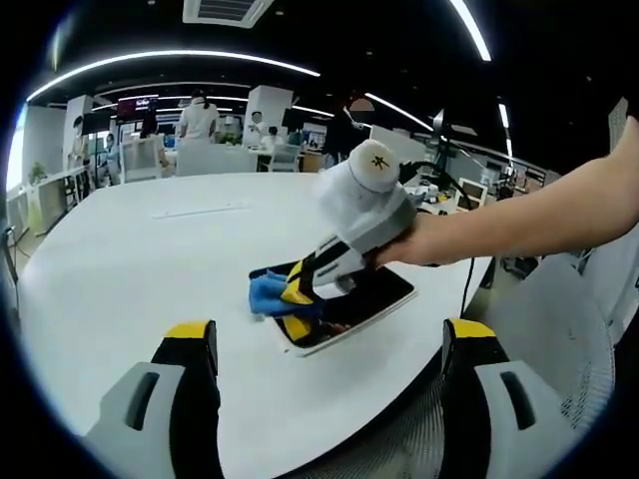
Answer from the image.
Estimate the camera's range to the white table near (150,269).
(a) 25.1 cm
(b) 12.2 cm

a

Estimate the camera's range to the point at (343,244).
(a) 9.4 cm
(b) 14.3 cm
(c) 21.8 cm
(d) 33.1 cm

c

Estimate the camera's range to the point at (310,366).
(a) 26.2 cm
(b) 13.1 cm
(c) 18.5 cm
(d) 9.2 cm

c

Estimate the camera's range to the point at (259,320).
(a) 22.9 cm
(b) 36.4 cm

a

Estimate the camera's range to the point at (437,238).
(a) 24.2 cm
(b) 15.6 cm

b

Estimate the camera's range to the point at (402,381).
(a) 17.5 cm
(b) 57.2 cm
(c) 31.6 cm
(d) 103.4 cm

a

